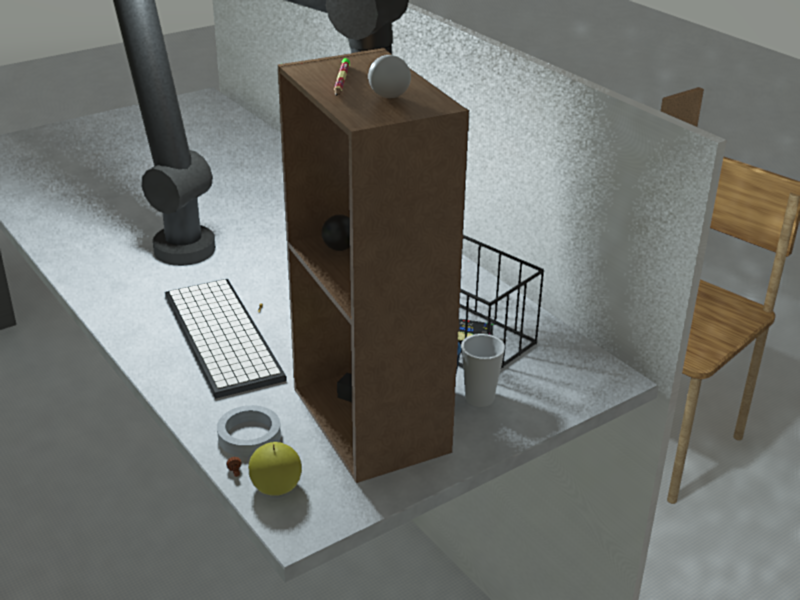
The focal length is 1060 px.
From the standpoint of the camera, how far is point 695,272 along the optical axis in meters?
1.757

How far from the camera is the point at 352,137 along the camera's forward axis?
1338mm

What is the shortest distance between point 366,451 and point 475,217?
749 mm

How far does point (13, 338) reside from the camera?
3.607 m

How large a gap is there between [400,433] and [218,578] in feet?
4.187

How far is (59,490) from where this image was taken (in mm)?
2980

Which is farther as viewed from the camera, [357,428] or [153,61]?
[153,61]

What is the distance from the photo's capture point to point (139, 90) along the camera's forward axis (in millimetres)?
2042

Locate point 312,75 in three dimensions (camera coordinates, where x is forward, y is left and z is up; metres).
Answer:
(1.498, 0.123, 0.316)

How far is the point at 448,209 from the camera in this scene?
4.799ft

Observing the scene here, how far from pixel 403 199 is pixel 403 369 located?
0.282 metres

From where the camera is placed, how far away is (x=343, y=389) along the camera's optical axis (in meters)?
1.798

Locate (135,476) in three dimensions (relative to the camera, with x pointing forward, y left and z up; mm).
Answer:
(3033, 754, -503)

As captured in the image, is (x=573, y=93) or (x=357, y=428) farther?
(x=573, y=93)

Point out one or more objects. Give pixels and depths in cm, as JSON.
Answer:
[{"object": "cup", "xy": [481, 368], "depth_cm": 175.9}, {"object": "ball", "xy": [337, 232], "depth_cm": 162.2}]

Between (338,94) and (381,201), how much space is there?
158 mm

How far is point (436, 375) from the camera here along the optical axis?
1.610 meters

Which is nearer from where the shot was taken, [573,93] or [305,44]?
[573,93]
